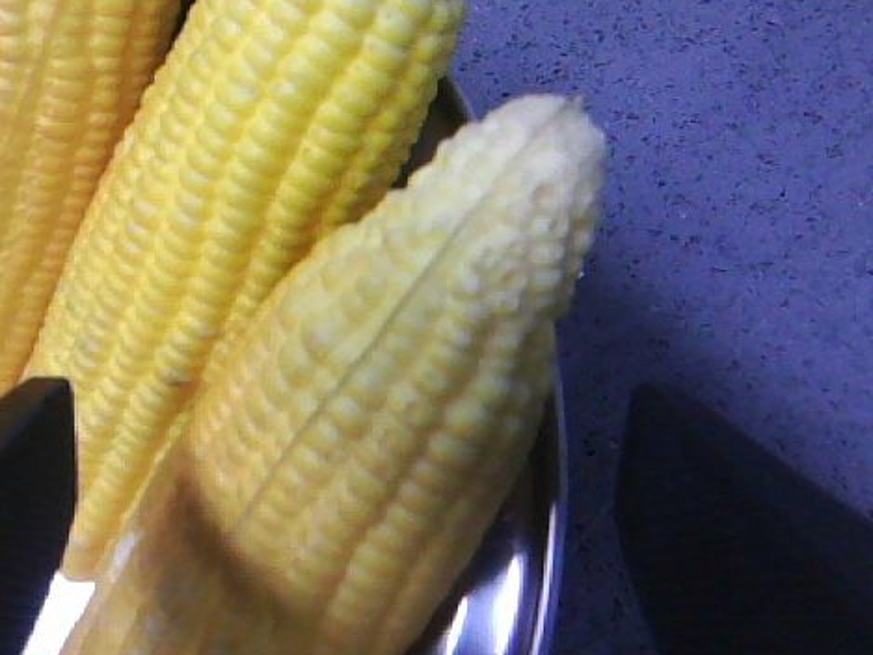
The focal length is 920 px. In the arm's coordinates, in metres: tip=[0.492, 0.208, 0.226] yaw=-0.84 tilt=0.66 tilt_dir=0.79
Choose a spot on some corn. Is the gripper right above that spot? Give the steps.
Corn: at (376, 415)
Going straight down, the gripper lands at: (359, 450)
Error right in the image ≈ 0.002 m
Error up in the image ≈ 0.004 m
Image right, in the arm's axes = (cos(yaw), sin(yaw)) = (cos(-0.84), sin(-0.84)) = (0.667, -0.745)
Image up, in the arm's axes = (-sin(yaw), cos(yaw)) = (0.745, 0.667)
Move = error right × image right + error up × image up = 0.002 × (0.667, -0.745) + 0.004 × (0.745, 0.667) = (0.004, 0.001) m
Goal = tip + move = (0.492, 0.208) + (0.004, 0.001) = (0.496, 0.209) m
Distance to move = √(0.004² + 0.001²) = 0.004 m
Lined up (within 0.02 m)? 0.004 < 0.02, so yes
